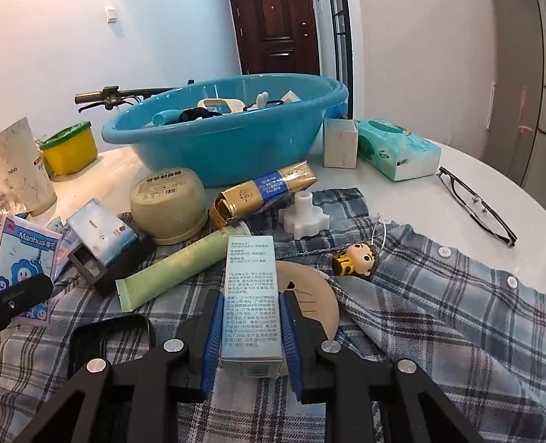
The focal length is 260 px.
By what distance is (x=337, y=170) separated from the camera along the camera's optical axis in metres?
0.315

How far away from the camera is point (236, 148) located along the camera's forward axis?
9.50 inches

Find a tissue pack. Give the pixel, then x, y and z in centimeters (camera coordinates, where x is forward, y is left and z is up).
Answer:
(396, 148), at (26.9, -14.4, 8.5)

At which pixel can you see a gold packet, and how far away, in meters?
(262, 194), 0.193 meters

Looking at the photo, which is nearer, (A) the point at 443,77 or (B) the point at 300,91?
(B) the point at 300,91

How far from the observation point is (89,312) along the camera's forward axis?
16.5 cm

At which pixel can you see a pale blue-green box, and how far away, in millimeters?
[251,303], 120 millimeters

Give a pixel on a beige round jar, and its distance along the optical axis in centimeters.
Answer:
(169,207), 19.9 centimeters

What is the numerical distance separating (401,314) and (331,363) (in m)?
0.101

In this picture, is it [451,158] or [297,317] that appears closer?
[297,317]

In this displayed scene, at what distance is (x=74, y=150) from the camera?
397 millimetres

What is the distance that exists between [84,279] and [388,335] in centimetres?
25.8

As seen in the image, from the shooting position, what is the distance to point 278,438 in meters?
0.096

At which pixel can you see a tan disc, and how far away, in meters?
[308, 299], 0.152 meters

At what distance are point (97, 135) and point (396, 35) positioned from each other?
5.249ft

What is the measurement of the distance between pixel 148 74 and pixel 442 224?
1658mm

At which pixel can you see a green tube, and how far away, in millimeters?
(182,270), 184 millimeters

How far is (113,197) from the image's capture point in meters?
0.316

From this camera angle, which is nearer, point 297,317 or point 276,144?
point 297,317

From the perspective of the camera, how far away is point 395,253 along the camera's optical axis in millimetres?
196

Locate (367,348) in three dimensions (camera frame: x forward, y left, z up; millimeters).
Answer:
(137, -60, -76)

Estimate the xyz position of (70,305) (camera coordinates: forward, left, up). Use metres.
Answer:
(0.165, 0.176, -0.073)

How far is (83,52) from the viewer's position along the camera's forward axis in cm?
72.4
